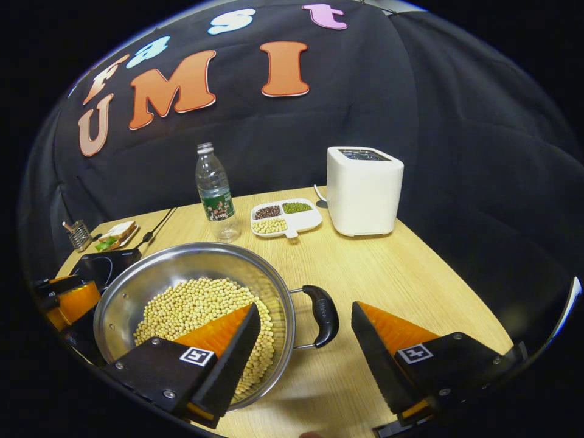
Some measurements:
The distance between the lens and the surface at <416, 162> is 64.1 centimeters.
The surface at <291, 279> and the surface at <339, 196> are 17.7 centimeters apart.
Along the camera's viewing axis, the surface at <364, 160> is 28.8 centimeters out.
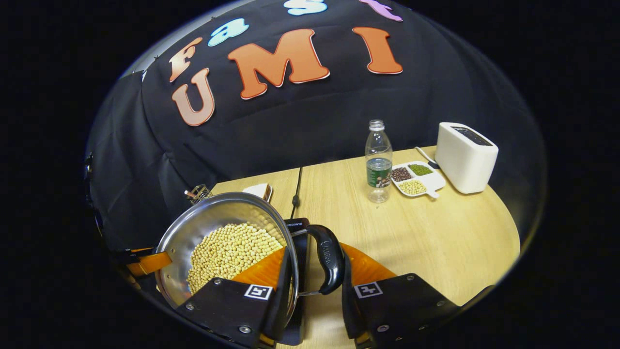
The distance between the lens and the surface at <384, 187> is 33.0 centimeters.
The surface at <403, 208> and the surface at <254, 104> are 63.3 centimeters apart.
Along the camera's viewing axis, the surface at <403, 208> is 32.0 centimeters out.
